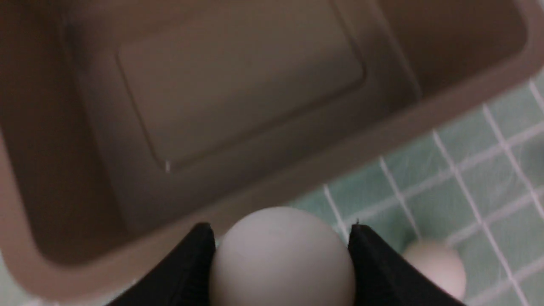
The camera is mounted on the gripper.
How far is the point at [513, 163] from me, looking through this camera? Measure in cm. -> roughly 28.9cm
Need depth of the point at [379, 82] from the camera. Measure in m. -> roughly 0.290m
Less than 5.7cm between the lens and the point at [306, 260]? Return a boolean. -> false
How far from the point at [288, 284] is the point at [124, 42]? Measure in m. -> roughly 0.246m
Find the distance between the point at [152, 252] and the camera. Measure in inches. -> roughly 6.1in
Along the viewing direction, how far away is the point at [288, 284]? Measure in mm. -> roughly 87mm
